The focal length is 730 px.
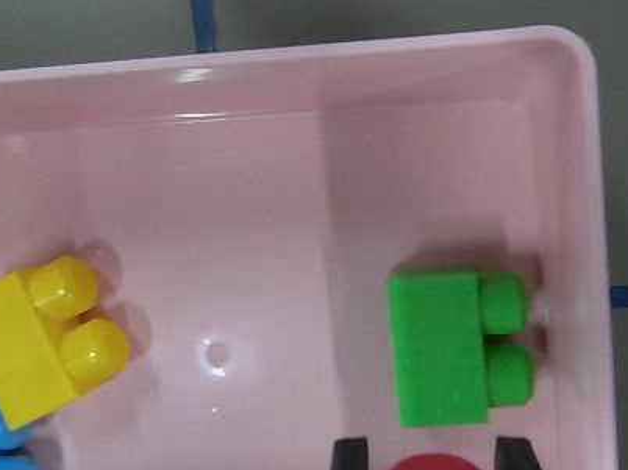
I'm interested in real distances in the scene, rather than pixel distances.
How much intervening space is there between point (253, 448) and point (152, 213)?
0.12 metres

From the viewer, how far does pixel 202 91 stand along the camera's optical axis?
28.0 cm

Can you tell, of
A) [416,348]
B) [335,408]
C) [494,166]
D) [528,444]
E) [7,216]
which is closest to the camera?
[528,444]

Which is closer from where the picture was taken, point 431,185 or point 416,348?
point 416,348

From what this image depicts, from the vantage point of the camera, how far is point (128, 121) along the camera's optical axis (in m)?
0.35

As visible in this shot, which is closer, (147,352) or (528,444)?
(528,444)

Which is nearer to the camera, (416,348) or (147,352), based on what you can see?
(416,348)

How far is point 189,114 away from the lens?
0.34 m

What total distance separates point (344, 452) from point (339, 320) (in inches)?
7.44

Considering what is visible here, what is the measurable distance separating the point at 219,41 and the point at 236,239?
9.3cm

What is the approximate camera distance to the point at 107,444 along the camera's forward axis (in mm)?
370

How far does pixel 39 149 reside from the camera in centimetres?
36.2

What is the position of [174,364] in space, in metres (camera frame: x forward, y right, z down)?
(0.359, -0.067, 0.062)

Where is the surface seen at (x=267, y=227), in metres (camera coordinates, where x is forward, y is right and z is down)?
(0.342, -0.021, -0.004)

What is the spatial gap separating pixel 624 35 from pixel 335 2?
12.9cm

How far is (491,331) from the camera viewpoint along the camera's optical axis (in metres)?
0.30

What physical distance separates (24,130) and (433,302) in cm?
21.2

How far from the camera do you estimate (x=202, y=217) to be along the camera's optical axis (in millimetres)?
349

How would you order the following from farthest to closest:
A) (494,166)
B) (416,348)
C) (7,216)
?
(7,216)
(494,166)
(416,348)

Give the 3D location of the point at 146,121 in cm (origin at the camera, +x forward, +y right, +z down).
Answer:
(34.8, -7.8, -5.4)

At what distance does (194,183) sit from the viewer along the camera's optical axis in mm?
348

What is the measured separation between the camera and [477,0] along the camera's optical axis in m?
0.32

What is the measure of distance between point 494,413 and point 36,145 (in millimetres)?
251
